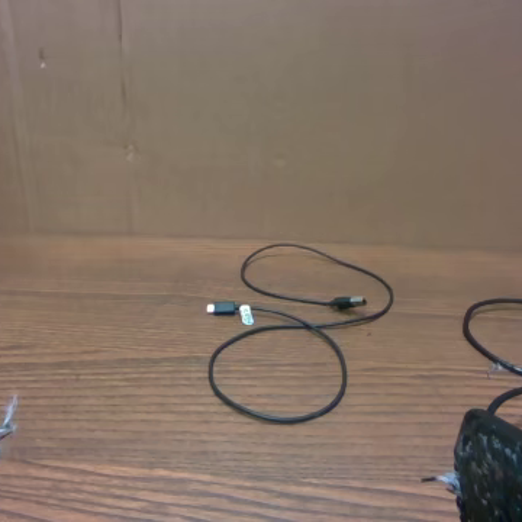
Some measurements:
Prompt: Is the connector @ column 341, row 303 leftwards compared to the claw? Return a boolean.
Response: false

Prompt: Is the gripper going to be short of the connector @ column 341, row 303 even after moving 50 centimetres in the direction it points? Return a boolean.
Response: false

